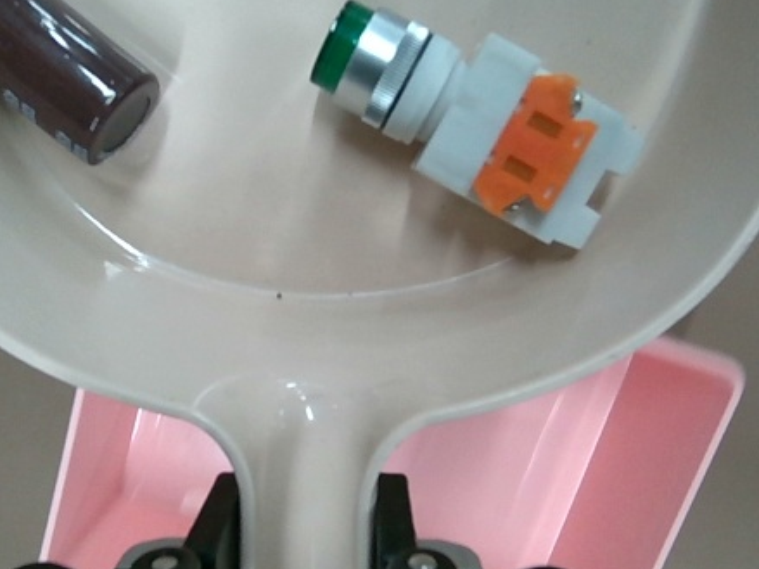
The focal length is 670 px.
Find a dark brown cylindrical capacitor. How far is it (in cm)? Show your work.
Location: (40, 57)
Opposite edges: (0, 100), (73, 9)
Size in pixels = √((73 - 0)² + (100 - 9)²) = 117 px
Actual size ≈ 2.9 cm
Distance = focal length × actual size / size in pixels = 670 × 2.9 / 117 = 16.6 cm
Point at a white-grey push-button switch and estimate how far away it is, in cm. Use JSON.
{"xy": [476, 123], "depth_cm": 17.1}
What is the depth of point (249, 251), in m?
0.18
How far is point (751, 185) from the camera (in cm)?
14.8
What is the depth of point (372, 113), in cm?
17.1
